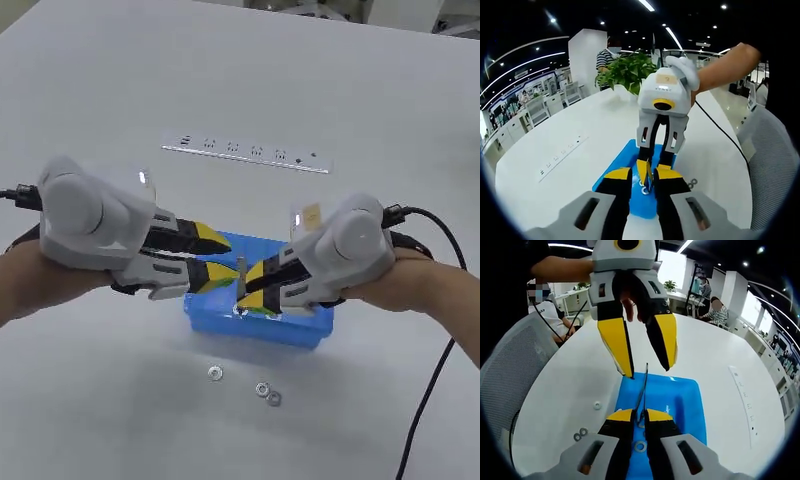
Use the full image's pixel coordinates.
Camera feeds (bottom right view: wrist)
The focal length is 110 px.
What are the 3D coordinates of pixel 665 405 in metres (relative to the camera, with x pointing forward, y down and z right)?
(0.176, 0.079, 0.044)

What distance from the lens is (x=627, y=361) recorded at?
7.7 centimetres

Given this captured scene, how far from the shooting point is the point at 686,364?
0.27 metres

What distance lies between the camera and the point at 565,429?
0.12 meters

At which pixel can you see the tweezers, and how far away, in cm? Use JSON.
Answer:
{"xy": [644, 386], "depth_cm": 16.9}

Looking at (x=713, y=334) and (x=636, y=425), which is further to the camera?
(x=713, y=334)

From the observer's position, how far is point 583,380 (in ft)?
0.65

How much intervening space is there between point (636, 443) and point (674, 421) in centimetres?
7.5

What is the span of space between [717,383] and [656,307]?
25.8 centimetres

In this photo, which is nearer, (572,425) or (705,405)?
(572,425)

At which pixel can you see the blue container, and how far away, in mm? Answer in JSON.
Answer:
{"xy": [679, 399], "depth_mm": 181}

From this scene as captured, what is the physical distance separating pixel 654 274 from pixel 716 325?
2.02 m

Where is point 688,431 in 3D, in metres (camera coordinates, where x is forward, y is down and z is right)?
(0.128, 0.110, 0.075)

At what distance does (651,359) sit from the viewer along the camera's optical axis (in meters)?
0.27

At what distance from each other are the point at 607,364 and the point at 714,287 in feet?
15.07

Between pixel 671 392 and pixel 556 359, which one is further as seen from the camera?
pixel 556 359

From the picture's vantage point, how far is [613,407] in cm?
16.7

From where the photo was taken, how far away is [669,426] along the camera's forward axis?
0.227ft

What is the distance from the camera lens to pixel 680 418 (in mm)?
157
